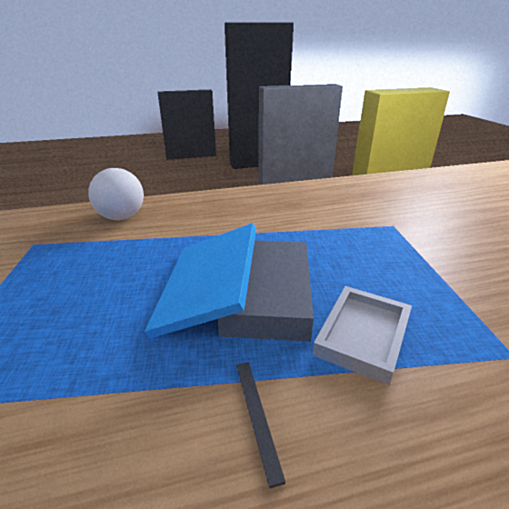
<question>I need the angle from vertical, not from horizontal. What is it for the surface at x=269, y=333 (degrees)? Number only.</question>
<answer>0</answer>
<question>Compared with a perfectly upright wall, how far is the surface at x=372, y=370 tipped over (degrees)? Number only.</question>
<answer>1</answer>
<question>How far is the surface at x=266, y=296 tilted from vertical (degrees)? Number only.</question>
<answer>90</answer>
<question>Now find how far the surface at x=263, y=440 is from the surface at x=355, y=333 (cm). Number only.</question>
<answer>13</answer>
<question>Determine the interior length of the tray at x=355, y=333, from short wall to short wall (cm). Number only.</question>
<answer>8</answer>
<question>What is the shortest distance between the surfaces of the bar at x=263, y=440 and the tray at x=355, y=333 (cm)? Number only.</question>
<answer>6</answer>
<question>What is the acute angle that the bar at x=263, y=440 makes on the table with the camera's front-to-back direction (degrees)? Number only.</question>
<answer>14</answer>
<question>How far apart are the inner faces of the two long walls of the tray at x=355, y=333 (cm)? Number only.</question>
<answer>5</answer>
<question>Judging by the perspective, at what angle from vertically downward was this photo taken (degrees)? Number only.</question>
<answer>58</answer>
